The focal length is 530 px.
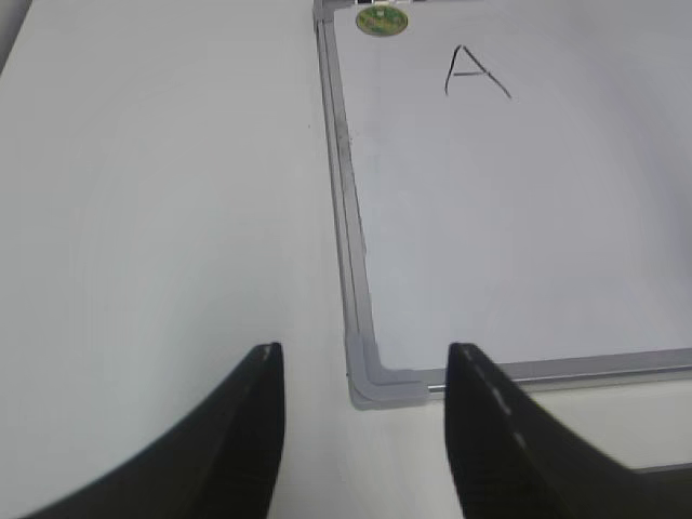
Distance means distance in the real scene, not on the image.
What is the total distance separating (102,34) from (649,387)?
607mm

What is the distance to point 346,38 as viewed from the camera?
0.57 meters

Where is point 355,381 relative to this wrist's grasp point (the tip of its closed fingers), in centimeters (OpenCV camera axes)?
(0.3, 5.6, 23.0)

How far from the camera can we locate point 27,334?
0.38 metres

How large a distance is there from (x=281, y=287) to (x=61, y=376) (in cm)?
15.8

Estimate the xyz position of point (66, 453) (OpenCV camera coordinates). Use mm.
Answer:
(-173, 131, 332)

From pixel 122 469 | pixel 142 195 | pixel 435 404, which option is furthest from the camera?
pixel 142 195

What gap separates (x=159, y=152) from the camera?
47.9 centimetres

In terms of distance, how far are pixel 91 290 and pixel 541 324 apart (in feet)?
1.08

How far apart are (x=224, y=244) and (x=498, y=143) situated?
0.26 m

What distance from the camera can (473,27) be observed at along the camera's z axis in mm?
582

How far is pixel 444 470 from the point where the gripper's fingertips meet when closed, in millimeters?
238

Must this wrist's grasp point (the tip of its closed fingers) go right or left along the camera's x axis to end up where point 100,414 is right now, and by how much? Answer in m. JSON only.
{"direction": "left", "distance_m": 0.161}

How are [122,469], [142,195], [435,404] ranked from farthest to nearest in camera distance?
1. [142,195]
2. [435,404]
3. [122,469]

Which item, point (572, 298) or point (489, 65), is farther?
point (489, 65)

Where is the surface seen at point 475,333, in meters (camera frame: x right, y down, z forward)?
(0.091, 0.064, 0.374)

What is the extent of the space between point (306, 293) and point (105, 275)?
15.4cm

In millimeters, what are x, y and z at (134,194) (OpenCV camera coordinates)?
(-179, -40, 452)

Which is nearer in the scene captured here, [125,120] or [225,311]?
[225,311]

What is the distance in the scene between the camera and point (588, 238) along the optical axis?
42.1 centimetres

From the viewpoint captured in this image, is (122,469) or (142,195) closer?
(122,469)

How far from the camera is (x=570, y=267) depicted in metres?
0.41

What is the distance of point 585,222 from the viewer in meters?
0.43

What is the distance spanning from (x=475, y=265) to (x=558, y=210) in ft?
0.30

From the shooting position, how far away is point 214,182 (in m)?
0.46

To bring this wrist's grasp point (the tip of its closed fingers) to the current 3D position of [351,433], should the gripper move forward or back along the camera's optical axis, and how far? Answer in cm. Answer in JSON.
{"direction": "forward", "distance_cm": 21.9}

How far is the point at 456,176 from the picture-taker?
1.506ft
